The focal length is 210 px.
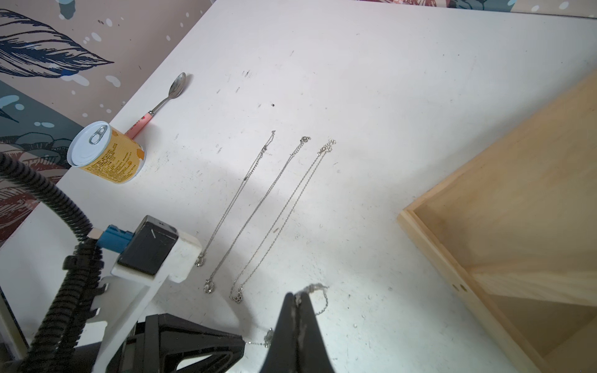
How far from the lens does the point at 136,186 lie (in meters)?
0.344

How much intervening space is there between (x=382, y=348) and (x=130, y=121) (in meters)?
0.531

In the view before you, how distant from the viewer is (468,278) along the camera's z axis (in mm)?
170

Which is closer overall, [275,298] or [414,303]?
[414,303]

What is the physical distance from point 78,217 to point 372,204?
0.260 meters

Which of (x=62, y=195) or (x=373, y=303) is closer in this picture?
(x=62, y=195)

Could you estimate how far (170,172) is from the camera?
33.9 cm

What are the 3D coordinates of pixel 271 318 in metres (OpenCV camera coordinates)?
(-0.027, 0.135, 0.226)

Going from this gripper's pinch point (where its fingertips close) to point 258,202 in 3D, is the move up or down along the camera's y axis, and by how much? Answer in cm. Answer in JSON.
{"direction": "up", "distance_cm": 2.8}

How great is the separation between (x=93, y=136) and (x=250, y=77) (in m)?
0.263

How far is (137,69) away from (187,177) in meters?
0.359

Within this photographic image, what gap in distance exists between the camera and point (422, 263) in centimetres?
21.3

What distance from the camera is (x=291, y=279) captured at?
0.236 meters

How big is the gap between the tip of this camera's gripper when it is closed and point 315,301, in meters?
0.144

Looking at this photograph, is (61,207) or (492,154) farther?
(492,154)

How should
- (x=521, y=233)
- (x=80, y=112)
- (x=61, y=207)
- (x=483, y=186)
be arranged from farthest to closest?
(x=80, y=112) → (x=483, y=186) → (x=521, y=233) → (x=61, y=207)

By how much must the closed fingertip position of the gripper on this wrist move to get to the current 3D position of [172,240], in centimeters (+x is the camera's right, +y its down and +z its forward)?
(-9.3, -1.2, 6.0)

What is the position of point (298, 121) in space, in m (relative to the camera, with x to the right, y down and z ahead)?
(0.002, -0.090, 0.320)

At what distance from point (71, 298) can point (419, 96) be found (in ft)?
1.265

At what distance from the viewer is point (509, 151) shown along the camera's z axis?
0.232 metres

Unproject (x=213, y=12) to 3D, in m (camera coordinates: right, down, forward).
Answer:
(-0.200, -0.383, 0.500)

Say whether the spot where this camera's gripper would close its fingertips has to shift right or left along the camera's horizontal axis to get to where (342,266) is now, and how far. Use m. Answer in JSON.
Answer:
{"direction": "right", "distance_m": 0.049}

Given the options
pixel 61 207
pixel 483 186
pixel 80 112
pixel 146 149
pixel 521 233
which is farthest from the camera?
pixel 80 112

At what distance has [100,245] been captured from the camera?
0.467 feet

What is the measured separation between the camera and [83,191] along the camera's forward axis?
369 mm

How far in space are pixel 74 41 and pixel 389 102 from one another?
0.580m

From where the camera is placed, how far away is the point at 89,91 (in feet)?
1.434
